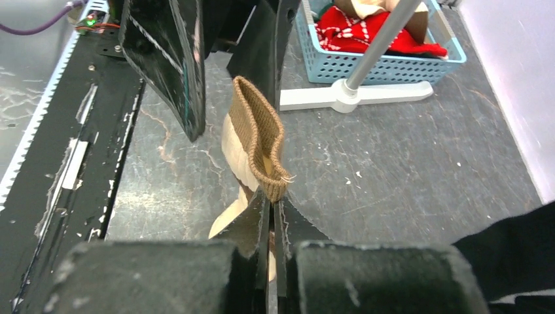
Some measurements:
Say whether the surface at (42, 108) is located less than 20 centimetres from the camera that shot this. no
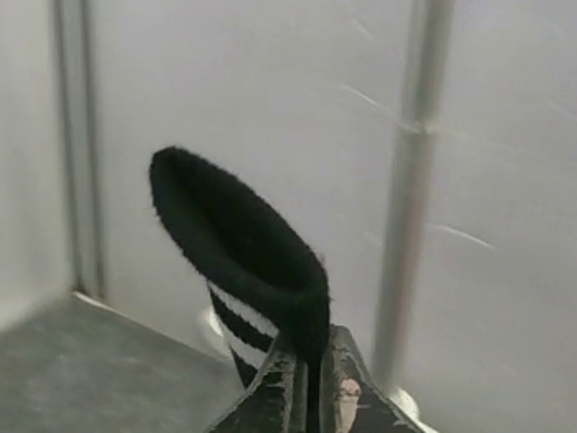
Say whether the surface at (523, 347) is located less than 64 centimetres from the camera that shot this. yes
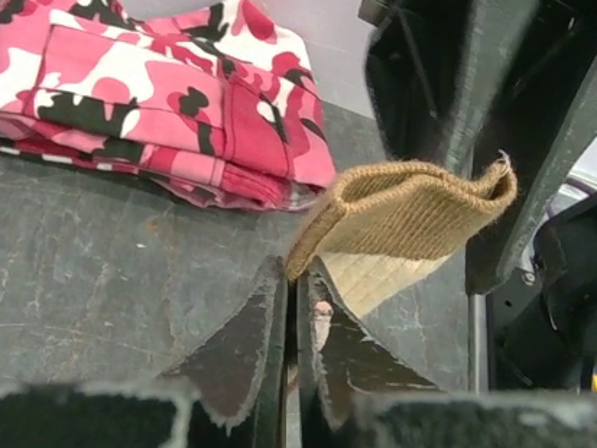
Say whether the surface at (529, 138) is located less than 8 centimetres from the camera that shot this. no
